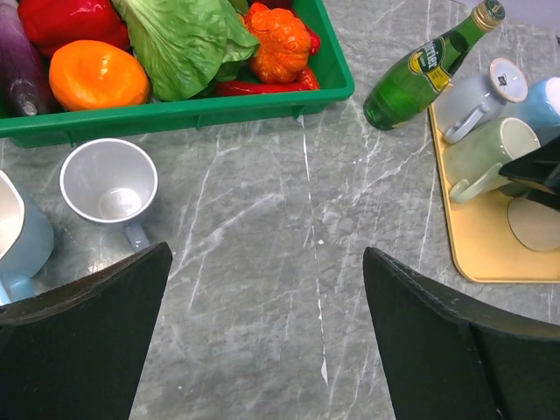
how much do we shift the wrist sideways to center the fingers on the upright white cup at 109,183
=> 15.9 cm to the left.
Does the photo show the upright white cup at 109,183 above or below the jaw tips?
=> Above.
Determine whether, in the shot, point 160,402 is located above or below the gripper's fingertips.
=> Below.
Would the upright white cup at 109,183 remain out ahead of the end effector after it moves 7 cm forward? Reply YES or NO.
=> YES.
